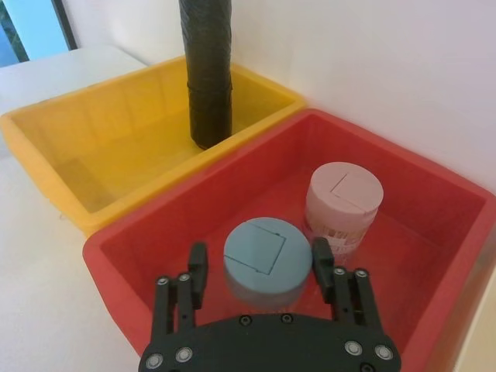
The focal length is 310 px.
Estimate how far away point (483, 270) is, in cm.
23.0
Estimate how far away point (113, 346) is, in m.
0.21
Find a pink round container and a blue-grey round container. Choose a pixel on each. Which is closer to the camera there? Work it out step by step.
Pink round container: pixel (342, 200), depth: about 19.8 cm
Blue-grey round container: pixel (264, 260), depth: about 16.3 cm
Comparison: 16.3 < 19.8
Closer: blue-grey round container
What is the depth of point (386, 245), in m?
0.26
